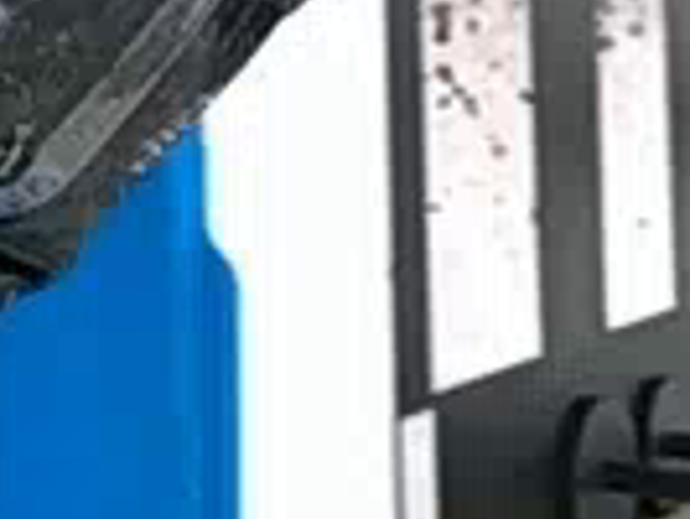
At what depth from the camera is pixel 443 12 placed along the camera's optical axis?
1.928 metres

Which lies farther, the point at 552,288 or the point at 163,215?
the point at 552,288

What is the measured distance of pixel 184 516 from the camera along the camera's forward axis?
10.69 inches

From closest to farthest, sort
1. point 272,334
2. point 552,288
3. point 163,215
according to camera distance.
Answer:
1. point 163,215
2. point 272,334
3. point 552,288

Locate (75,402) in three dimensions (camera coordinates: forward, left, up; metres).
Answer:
(0.281, 0.067, -0.035)

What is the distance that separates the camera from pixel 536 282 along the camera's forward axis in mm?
2245

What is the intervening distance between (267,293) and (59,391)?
12.4 centimetres

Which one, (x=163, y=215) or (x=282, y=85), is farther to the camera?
(x=282, y=85)

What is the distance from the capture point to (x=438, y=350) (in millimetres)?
1949

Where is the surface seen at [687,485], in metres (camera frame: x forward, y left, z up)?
(2.327, -0.673, -0.440)

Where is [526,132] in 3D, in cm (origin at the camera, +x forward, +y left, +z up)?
(219.1, -34.9, 25.0)

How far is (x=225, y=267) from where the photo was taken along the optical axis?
275mm

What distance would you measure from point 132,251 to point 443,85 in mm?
1705

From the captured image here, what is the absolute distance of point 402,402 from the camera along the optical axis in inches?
73.18

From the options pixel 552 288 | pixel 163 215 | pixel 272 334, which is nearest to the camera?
pixel 163 215

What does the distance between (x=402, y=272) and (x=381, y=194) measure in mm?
1401

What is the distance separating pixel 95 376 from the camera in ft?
0.912

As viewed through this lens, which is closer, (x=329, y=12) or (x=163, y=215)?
(x=163, y=215)

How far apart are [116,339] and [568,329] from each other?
2155 mm

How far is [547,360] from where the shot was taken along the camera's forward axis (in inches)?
89.80

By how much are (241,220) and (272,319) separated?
3.9 centimetres

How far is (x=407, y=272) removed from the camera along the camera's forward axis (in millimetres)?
1860

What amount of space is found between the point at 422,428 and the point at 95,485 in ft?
5.446
